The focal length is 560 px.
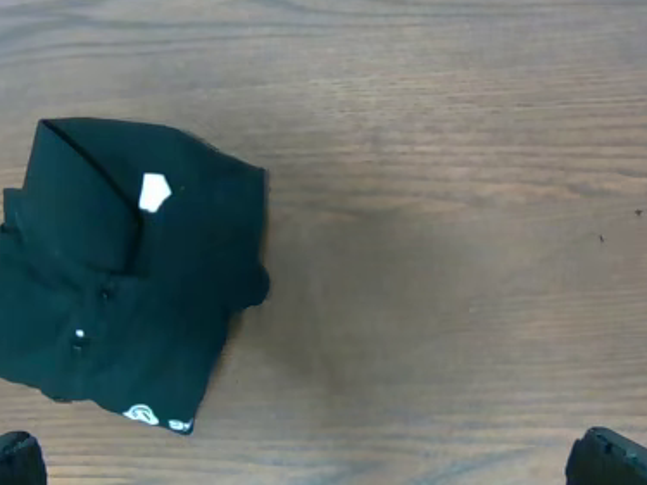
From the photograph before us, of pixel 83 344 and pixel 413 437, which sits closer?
pixel 83 344

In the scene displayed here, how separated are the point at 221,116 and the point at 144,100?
0.075 m

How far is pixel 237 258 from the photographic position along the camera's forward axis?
0.409 m

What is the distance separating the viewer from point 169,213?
16.26 inches

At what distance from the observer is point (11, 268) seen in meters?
0.371

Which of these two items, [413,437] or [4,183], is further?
[4,183]

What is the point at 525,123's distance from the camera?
474mm

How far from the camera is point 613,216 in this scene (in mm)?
436

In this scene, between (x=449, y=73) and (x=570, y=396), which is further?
(x=449, y=73)

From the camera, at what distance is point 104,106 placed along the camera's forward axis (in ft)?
1.641

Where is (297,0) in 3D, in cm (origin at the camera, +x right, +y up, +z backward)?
(-2.5, 23.1, -54.2)

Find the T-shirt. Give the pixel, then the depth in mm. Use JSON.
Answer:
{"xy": [113, 278], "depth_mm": 372}

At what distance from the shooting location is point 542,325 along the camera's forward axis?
1.324ft

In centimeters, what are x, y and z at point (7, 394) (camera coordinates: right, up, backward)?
(-23.0, -11.1, -39.5)

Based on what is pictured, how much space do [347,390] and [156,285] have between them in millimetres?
150

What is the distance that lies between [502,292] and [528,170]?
0.355ft

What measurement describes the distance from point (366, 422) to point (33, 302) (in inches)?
9.28

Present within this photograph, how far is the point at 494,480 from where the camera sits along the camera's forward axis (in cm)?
36.2
